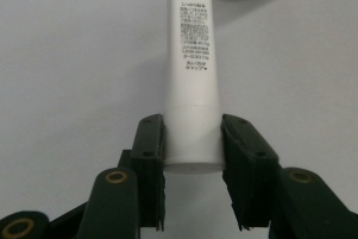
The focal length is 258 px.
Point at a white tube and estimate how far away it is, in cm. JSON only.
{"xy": [191, 68], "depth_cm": 8.7}
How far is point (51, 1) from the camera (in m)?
0.164
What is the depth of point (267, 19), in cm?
18.7
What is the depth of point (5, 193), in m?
0.119
